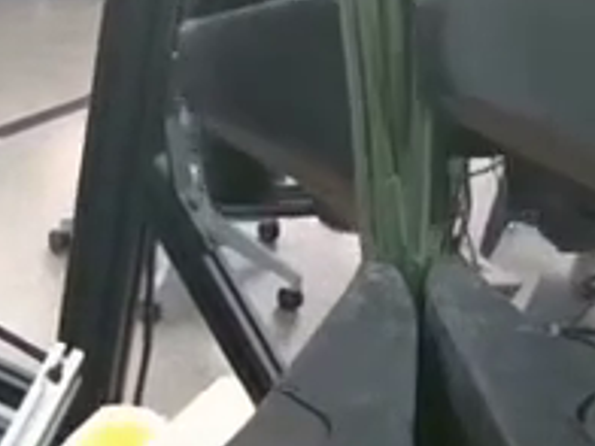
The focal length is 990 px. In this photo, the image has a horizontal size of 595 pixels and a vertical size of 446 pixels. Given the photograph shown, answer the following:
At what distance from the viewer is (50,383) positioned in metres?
0.568

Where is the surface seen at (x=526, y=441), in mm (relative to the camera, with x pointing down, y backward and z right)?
(15, -68, 16)

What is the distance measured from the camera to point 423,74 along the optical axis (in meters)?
0.128

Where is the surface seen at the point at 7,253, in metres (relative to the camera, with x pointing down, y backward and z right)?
(0.072, -2.497, -0.728)

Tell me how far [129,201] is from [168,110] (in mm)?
55

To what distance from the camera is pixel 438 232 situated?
0.135 metres

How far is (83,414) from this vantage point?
0.581m

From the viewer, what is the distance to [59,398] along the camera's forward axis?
56.4 cm

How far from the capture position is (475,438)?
0.251ft

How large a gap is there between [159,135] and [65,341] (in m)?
0.142

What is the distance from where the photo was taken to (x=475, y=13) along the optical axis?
12.5 centimetres

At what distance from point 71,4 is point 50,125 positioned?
63.75 inches

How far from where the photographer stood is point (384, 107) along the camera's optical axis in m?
0.129

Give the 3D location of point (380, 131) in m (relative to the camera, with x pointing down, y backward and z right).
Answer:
(-0.012, -0.130, 0.011)

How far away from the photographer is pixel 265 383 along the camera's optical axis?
1.727 feet
